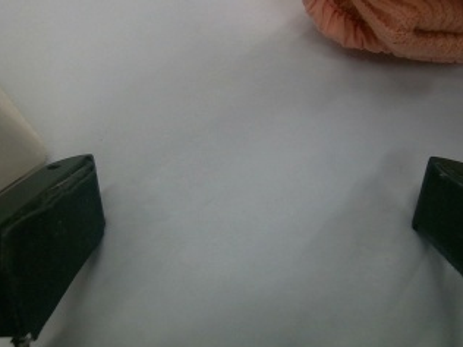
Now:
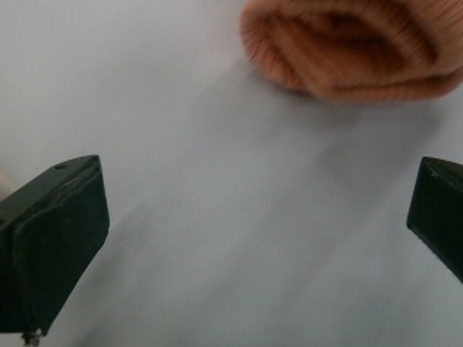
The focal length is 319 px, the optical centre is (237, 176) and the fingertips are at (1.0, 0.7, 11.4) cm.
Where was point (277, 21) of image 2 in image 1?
out of view
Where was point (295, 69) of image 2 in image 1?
[363, 15]
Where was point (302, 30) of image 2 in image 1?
out of view
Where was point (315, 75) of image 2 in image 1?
[393, 13]
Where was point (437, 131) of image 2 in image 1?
out of view
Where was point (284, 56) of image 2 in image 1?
[350, 4]
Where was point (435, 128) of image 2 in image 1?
out of view
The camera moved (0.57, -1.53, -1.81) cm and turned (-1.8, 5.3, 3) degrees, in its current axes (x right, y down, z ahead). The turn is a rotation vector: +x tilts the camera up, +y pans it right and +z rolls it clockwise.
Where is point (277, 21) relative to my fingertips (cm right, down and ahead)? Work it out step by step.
Same point in image 1: out of view, so can't triangulate
Depth by eye ≈ 12.1 cm
Right of the camera = (x - centre x) × depth / focal length = (277 - 237) × 12.1 / 319 = 1.5 cm
Down from the camera = (y - centre y) × depth / focal length = (21 - 176) × 12.1 / 319 = -5.9 cm
From the fingertips = (right, down, depth) - fingertips = (1.5, -5.9, 12.1) - (1.0, 0.7, 11.4) = (0.5, -6.6, 0.7) cm
Between the fingers? no
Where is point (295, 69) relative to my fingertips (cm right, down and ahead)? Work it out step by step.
Same point in image 1: (363, 15)
Lens distortion: small
Corrected for the turn = (363, 15) rotated by (1.8, -5.3, -3) degrees = (323, 2)
Parallax in y = 2 - 69 = -67 px
Pixels from centre = 2 - 176 = -174 px
Depth = (focal length × move down - pixels from centre × move ahead) / parallax = (319 × (-1.53) - (-174) × (-1.81)) / (-67) = (-488.07 - 314.94) / (-67) = -803.01 / (-67) = 12.0 cm
Right of the camera = (x - centre x) × depth / focal length = (295 - 237) × 12.0 / 319 = 2.2 cm
Down from the camera = (y - centre y) × depth / focal length = (69 - 176) × 12.0 / 319 = -4.0 cm
From the fingertips = (right, down, depth) - fingertips = (2.2, -4.0, 12.0) - (1.0, 0.7, 11.4) = (1.2, -4.7, 0.6) cm
Between the fingers? no
